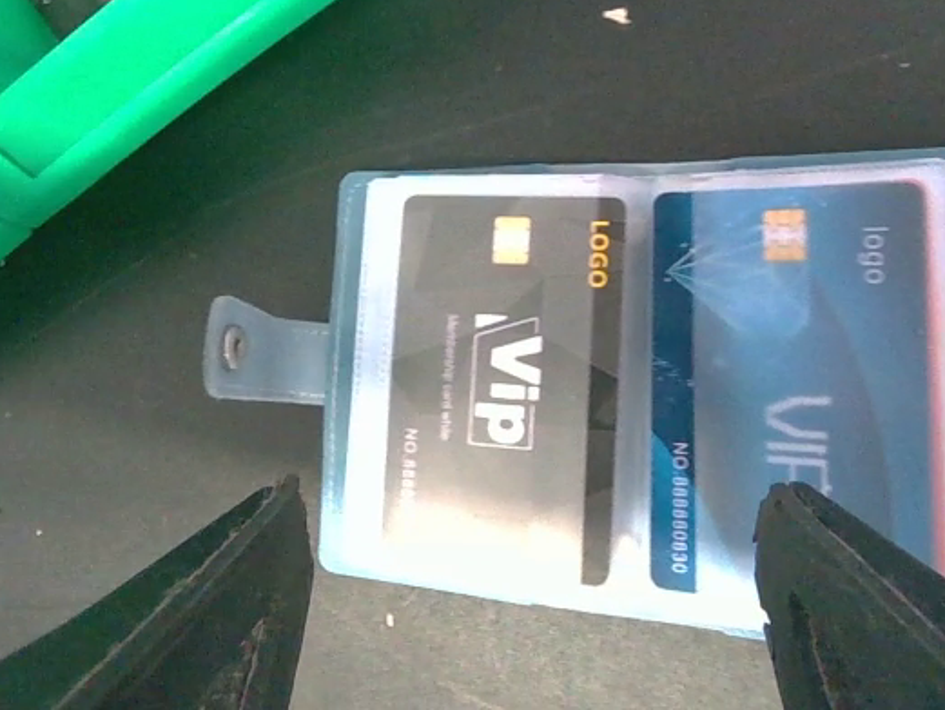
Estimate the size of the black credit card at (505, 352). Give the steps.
Actual span ~ 8.1 cm
Opposite edges: (495, 555), (513, 196)
Span in the image = sqrt((513 - 495)**2 + (555 - 196)**2) = 359 px
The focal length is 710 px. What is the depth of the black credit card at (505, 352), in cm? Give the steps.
Distance = focal length * actual span / span in the image = 710 * 8.1 / 359 = 16.0 cm
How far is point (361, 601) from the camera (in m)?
0.180
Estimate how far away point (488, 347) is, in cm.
16.3
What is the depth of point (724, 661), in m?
0.153
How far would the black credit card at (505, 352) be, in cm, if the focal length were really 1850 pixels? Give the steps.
Distance = focal length * actual span / span in the image = 1850 * 8.1 / 359 = 41.7 cm
